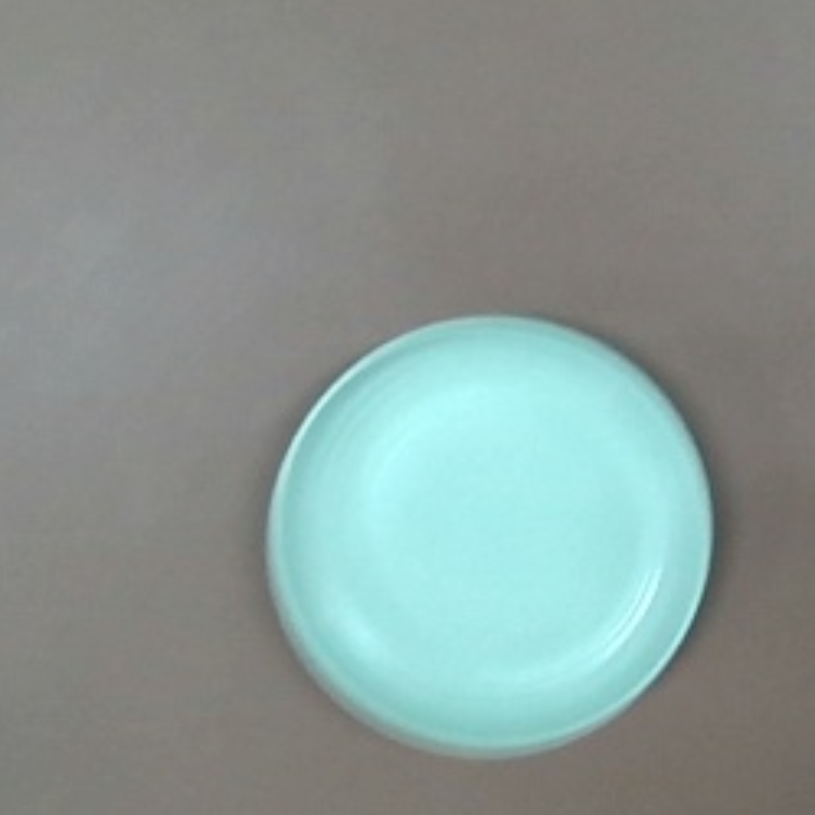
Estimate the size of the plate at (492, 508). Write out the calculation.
Actual size ≈ 20.3 cm
Edges: (270, 536), (711, 536)
Apparent size = 711 − 270 = 441 px
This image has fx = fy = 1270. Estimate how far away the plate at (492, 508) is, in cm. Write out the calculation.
Distance = focal length × actual size ÷ apparent size = 1270 × 20.3 ÷ 441 = 58.5 cm
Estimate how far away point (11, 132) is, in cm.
58.7
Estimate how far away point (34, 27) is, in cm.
58.1
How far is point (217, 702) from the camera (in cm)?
61.7
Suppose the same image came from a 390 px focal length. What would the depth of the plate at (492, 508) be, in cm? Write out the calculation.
Distance = focal length × actual size ÷ apparent size = 390 × 20.3 ÷ 441 = 18.0 cm
